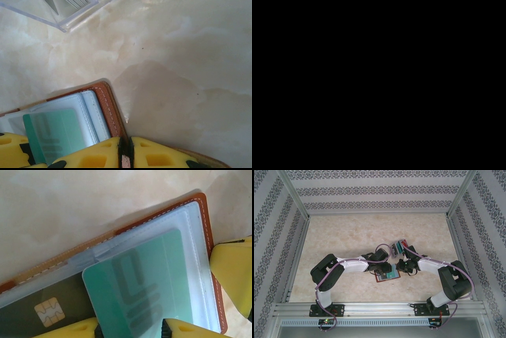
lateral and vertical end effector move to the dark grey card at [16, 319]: left: 4.5 cm, then up: 1.6 cm
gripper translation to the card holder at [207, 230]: right: 4.4 cm, then up: 3.0 cm, then forward: 4.8 cm
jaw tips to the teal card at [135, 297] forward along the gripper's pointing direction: 0.7 cm
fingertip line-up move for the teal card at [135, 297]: right: 0.1 cm, then up: 1.1 cm
